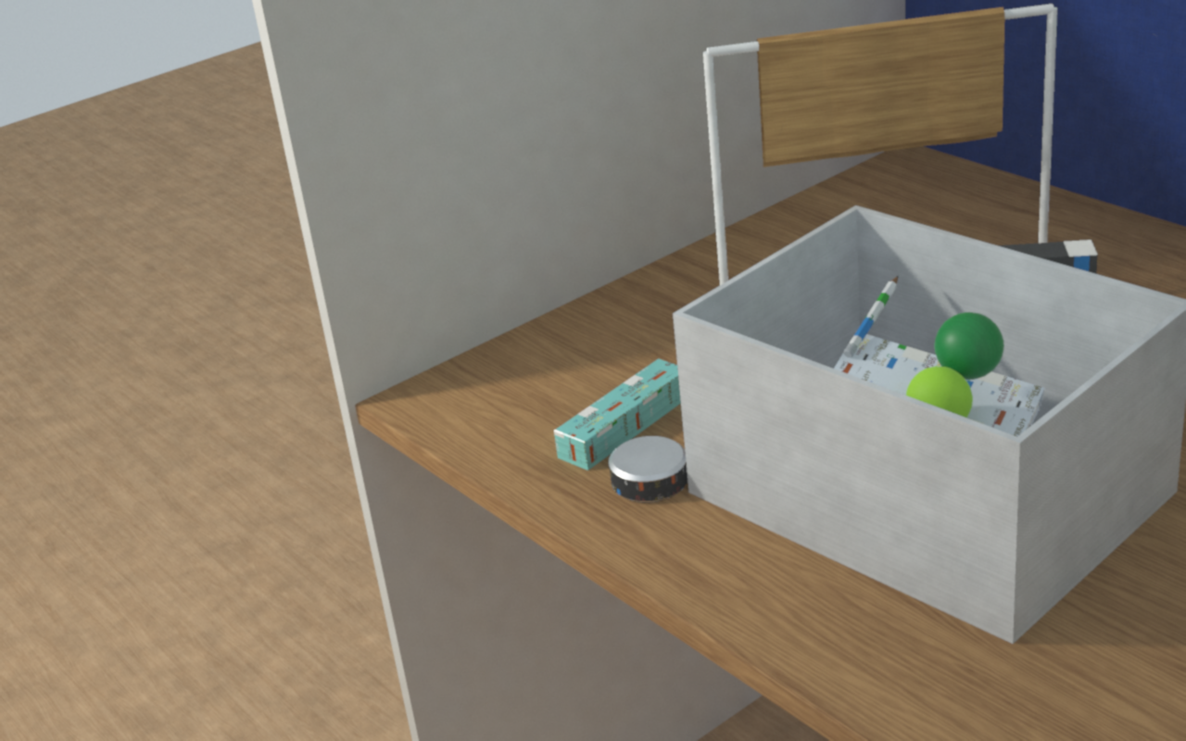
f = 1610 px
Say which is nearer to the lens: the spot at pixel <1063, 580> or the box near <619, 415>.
spot at pixel <1063, 580>
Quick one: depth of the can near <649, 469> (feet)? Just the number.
5.6
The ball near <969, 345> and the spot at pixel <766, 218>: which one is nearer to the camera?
ball near <969, 345>
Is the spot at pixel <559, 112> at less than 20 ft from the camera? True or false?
True.
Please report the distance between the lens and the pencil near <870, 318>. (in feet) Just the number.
5.5
